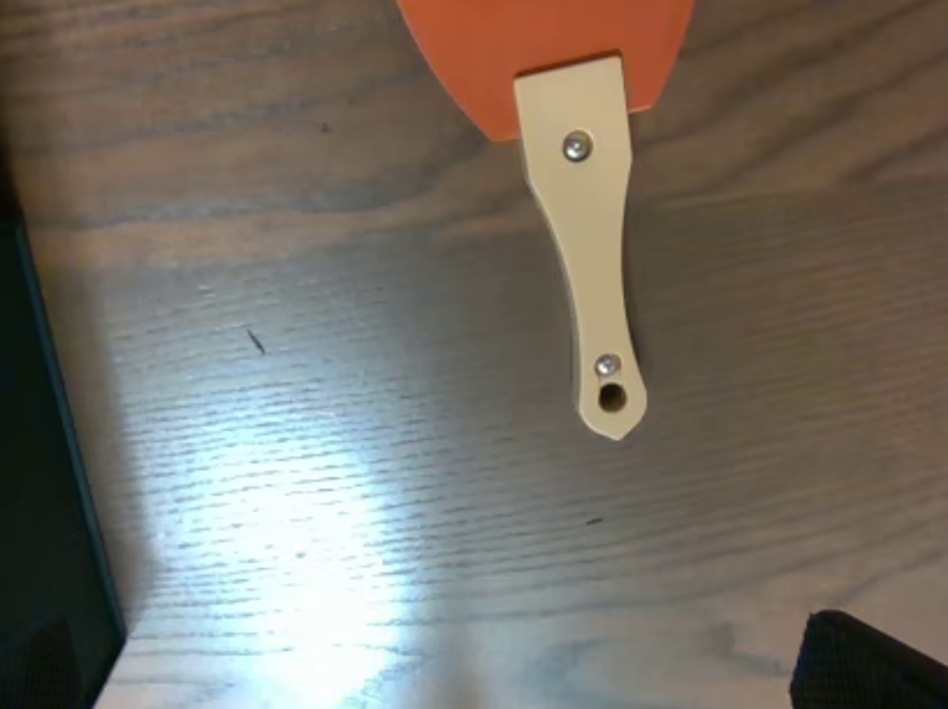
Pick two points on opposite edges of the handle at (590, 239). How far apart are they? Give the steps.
Actual size: about 12.7 cm
Endpoints: (567, 67), (618, 439)
Size in the image = sqrt((618 - 567)^2 + (439 - 67)^2) = 375 px
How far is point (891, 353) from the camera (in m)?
0.282
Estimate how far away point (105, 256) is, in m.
0.264
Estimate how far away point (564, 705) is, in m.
0.338
